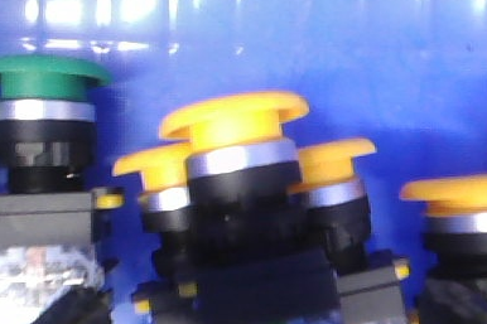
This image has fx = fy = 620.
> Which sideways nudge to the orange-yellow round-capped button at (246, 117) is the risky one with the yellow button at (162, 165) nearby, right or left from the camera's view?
left
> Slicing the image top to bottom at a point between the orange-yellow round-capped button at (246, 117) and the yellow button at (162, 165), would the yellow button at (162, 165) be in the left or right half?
left
